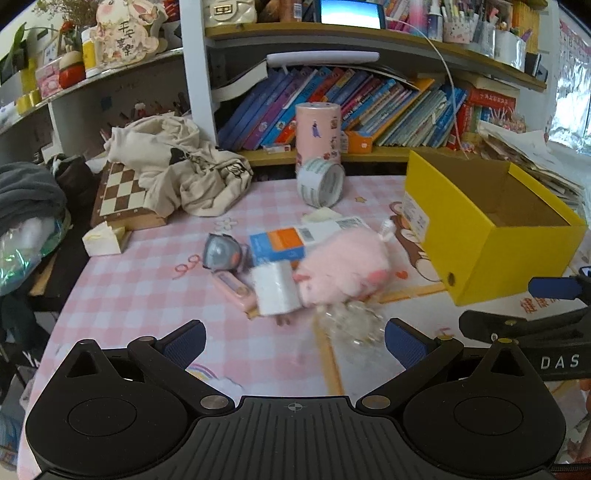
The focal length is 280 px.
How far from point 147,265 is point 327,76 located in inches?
20.53

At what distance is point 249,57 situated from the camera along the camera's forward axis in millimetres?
606

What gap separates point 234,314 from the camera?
300 mm

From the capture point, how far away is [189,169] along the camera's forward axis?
0.440 m

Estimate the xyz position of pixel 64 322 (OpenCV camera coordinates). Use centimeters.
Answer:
(-32.8, 9.5, 27.7)

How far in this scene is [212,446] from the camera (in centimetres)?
4.4

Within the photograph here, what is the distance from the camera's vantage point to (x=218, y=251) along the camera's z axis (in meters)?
0.310

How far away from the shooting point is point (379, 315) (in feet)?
0.957

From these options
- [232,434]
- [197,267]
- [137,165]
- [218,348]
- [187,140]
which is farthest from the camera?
[187,140]

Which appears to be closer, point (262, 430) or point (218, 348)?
point (262, 430)

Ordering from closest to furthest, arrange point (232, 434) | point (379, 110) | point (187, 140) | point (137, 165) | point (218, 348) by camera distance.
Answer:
point (232, 434), point (218, 348), point (137, 165), point (187, 140), point (379, 110)

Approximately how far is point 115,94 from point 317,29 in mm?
640

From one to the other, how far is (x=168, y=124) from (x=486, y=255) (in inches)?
21.83

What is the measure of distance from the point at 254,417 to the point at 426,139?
759 mm

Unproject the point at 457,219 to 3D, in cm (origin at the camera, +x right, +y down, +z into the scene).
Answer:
(18.9, -4.2, 28.4)

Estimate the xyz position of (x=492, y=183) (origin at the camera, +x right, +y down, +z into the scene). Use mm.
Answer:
(374, -136, 417)

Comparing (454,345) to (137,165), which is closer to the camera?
(454,345)

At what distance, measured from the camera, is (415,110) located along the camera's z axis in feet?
1.881

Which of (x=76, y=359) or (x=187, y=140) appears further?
(x=187, y=140)

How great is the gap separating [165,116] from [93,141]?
390 millimetres

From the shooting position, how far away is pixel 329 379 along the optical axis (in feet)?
0.781

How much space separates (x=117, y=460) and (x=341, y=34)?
0.633 metres

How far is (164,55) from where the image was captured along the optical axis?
16.19 inches
